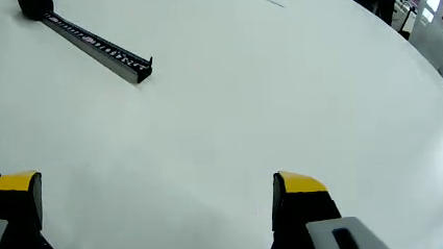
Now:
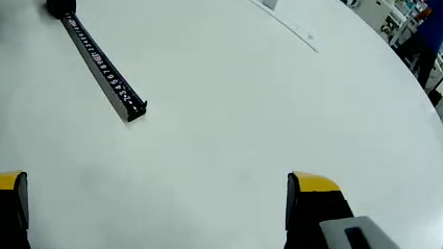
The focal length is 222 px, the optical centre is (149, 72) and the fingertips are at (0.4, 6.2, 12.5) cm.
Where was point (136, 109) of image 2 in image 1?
[143, 69]
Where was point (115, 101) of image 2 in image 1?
[118, 68]
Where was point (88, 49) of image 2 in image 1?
[76, 35]
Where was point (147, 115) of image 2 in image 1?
[154, 74]
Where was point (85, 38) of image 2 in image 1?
[71, 27]
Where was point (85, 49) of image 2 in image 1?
[74, 36]
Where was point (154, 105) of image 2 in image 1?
[156, 66]
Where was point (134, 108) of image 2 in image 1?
[140, 68]
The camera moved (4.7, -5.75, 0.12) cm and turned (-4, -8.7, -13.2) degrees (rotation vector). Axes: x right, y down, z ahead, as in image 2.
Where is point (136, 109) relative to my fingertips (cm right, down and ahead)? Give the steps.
Match in image 1: (143, 69)
Lens distortion: small
Corrected for the turn = (143, 69) rotated by (4, 8.7, 13.2) degrees = (179, 56)
Shift in y = 56 − 109 = -53 px
Pixels from centre = 56 − 72 = -16 px
Depth = (focal length × move down − pixels from centre × move ahead) / shift = (222 × (-5.75) − (-16) × 0.12) / (-53) = (-1276.5 − (-1.92)) / (-53) = -1274.58 / (-53) = 24.0 cm
Right of the camera = (x − centre x) × depth / focal length = (136 − 149) × 24.0 / 222 = -1.4 cm
Down from the camera = (y − centre y) × depth / focal length = (109 − 72) × 24.0 / 222 = 4.0 cm
From the fingertips = (right, down, depth) − fingertips = (-1.4, 4.0, 24.0) − (0.4, 6.2, 12.5) = (-1.8, -2.2, 11.5) cm
Would closing now pinch that exact spot? no
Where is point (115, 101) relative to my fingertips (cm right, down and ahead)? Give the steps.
Match in image 1: (118, 68)
Lens distortion: small
Corrected for the turn = (118, 68) rotated by (4, 8.7, 13.2) degrees = (155, 50)
Shift in y = 50 − 101 = -51 px
Pixels from centre = 50 − 72 = -22 px
Depth = (focal length × move down − pixels from centre × move ahead) / shift = (222 × (-5.75) − (-22) × 0.12) / (-51) = (-1276.5 − (-2.64)) / (-51) = -1273.86 / (-51) = 25.0 cm
Right of the camera ≈ -4.0 cm
Down from the camera ≈ 3.3 cm
From the fingertips = (right, down, depth) − fingertips = (-4.0, 3.3, 25.0) − (0.4, 6.2, 12.5) = (-4.4, -2.9, 12.5) cm
Would closing now pinch that exact spot? no
